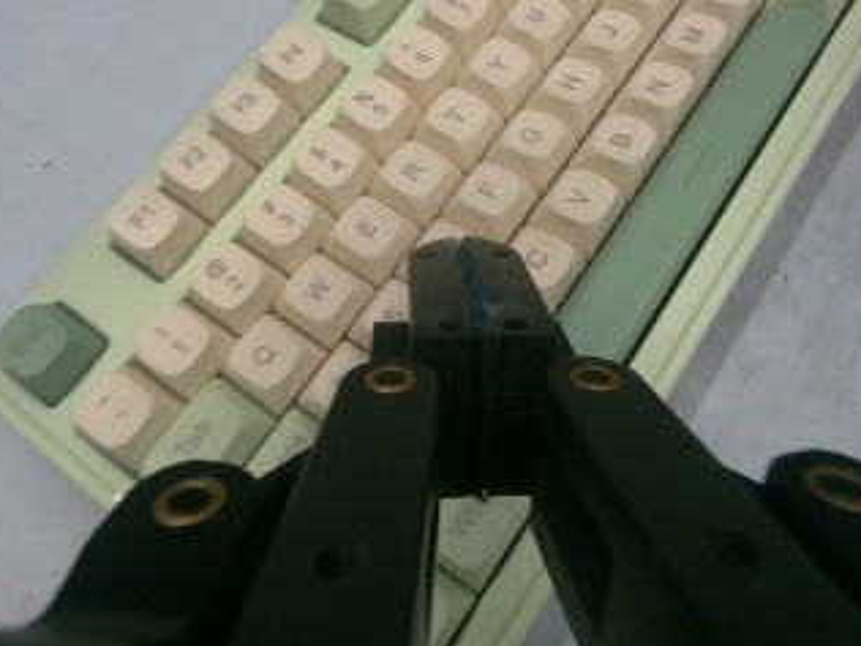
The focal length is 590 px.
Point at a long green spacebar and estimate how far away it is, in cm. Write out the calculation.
Pixel: (606, 314)
Opposite edges: (669, 152), (730, 193)
Size in the image = √((730 - 669)² + (193 - 152)²) = 73 px
Physical size ≈ 1.7 cm
Depth = focal length × physical size / size in the image = 590 × 1.7 / 73 = 13.7 cm
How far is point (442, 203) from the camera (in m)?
0.144
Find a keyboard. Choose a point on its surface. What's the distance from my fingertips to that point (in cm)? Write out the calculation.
Where the fingertips would meet: pixel (454, 302), depth ≈ 10.8 cm
Keyboard: pixel (587, 129), depth ≈ 14.8 cm
Ahead = object depth - fingertip depth = 14.8 - 10.8 = 4.0 cm
Right of the fingertips ≈ 3.5 cm
Down from the fingertips ≈ -4.5 cm
Total distance = √(ahead² + right² + down²) = √(4.0² + 3.5² + (-4.5)²) = 7.0 cm
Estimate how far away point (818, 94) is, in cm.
14.9
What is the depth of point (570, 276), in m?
0.133
